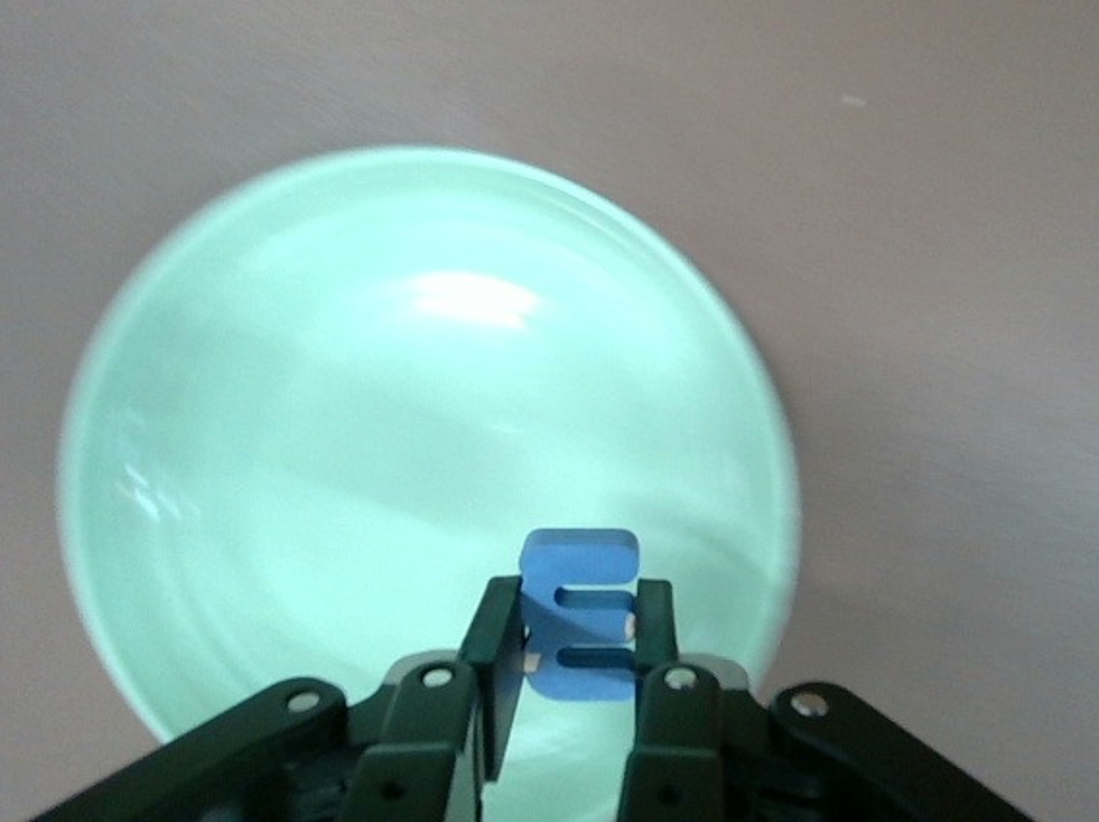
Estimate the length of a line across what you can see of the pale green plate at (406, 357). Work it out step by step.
True size ≈ 19.4 cm
Opposite edges: (60, 465), (773, 390)
Apparent size = sqrt((773 - 60)^2 + (465 - 390)^2) = 717 px
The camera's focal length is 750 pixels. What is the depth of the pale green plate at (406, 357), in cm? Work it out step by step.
Distance = focal length * true size / apparent size = 750 * 19.4 / 717 = 20.3 cm
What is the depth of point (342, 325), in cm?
22.0
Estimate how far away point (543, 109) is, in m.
0.218
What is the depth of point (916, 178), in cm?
21.8
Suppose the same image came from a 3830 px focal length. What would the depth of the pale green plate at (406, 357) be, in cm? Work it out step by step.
Distance = focal length * true size / apparent size = 3830 * 19.4 / 717 = 103.6 cm
